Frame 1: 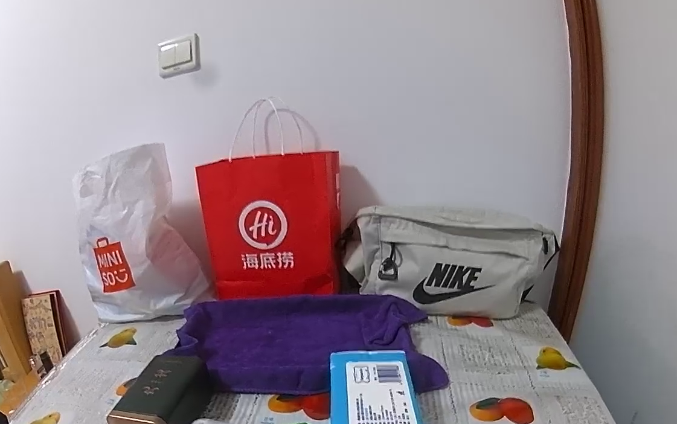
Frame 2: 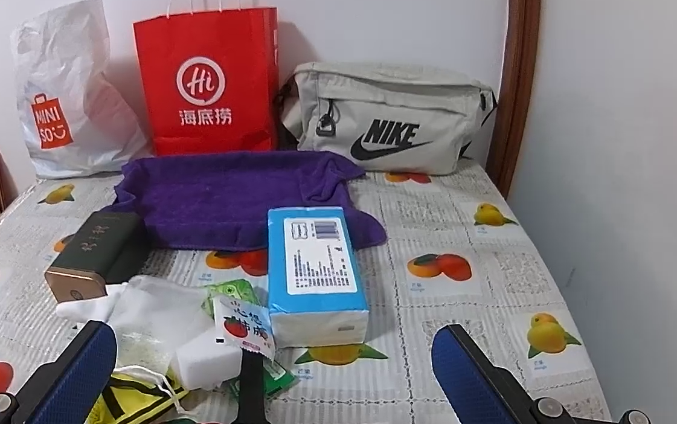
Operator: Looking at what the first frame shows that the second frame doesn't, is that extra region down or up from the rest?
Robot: up
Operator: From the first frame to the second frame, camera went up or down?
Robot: down
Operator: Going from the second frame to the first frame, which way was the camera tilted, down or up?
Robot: up
